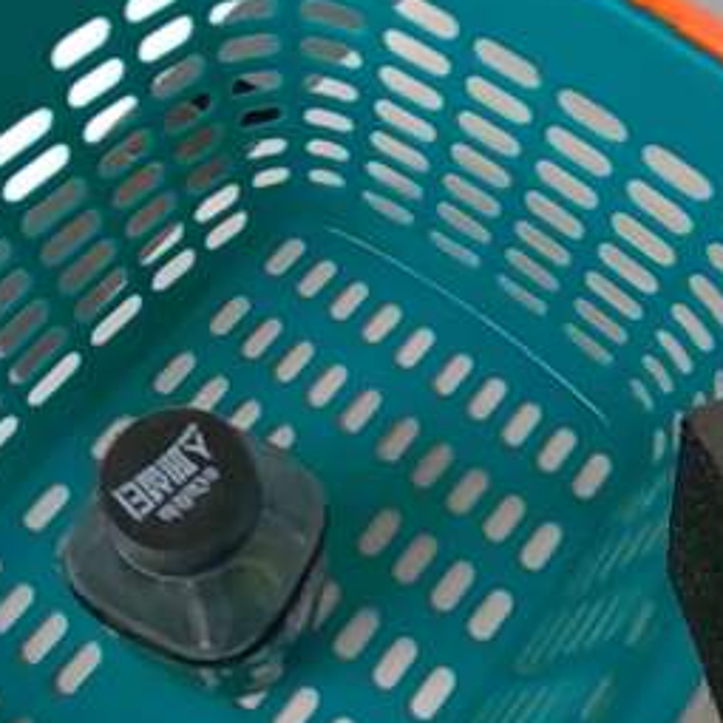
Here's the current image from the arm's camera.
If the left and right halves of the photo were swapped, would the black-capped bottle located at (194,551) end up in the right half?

Yes.

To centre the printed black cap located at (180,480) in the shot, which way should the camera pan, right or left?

Left.

